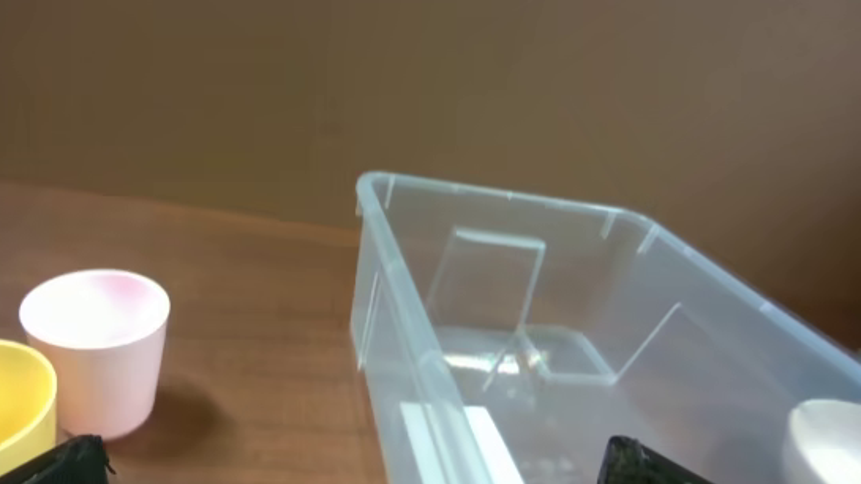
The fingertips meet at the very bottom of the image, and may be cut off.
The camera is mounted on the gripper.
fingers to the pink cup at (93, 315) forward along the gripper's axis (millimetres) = 207
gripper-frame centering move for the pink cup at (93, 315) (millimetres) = 165 left, then 89 down
